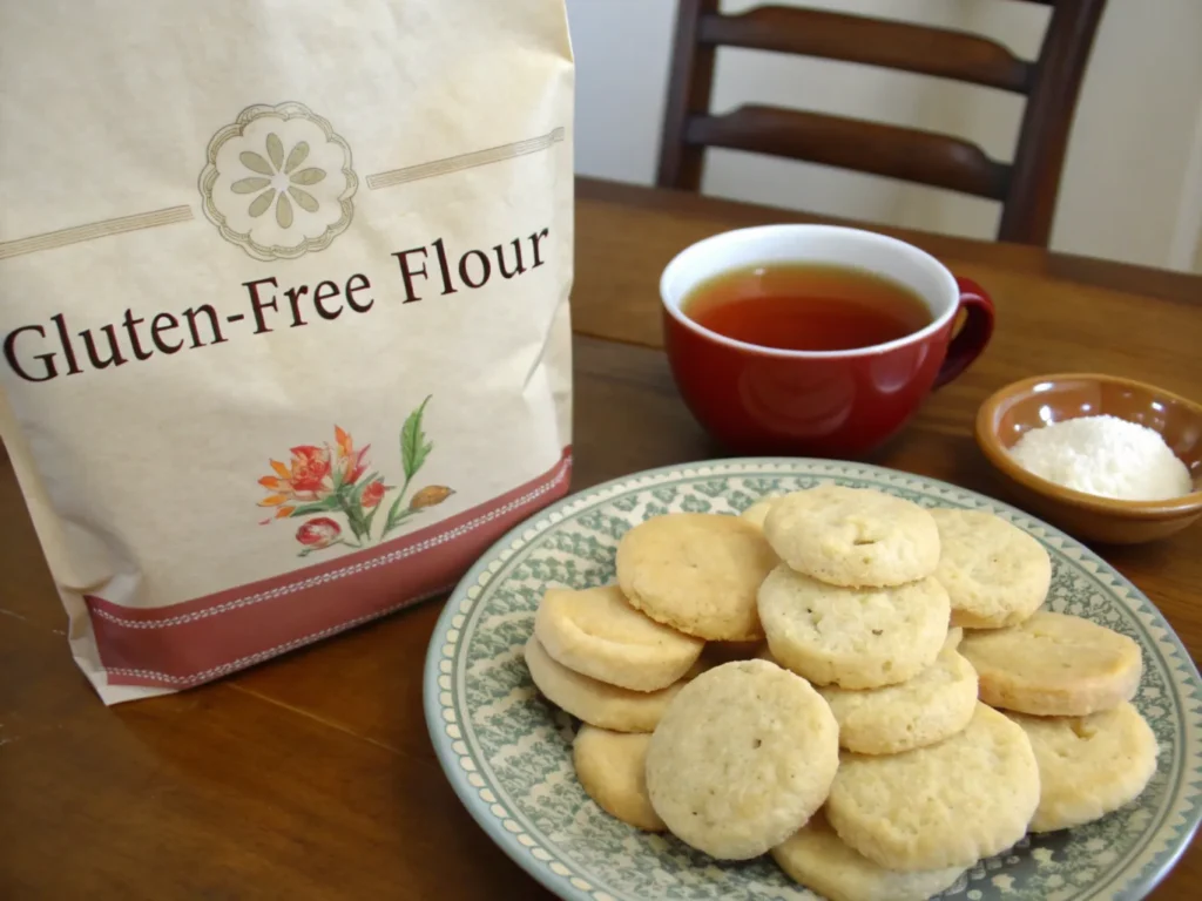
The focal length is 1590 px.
* **the red ceramic mug grip opening (millimeters):** 115
* **the pale cream cookie at [939, 798] len (millimeters):** 58
* **viewer distance to the pale cream cookie at [939, 798] (millimeters):** 430
* **camera depth of the red ceramic mug (millimeters):** 546
